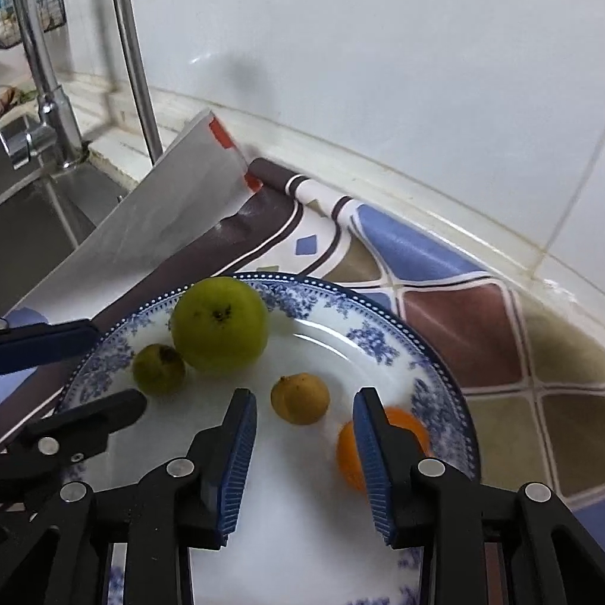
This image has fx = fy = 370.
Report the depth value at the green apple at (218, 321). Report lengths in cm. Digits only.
16.4

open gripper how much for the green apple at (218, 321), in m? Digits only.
0.047

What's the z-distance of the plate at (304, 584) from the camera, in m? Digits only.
0.125

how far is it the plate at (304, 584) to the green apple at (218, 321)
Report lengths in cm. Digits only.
12.7

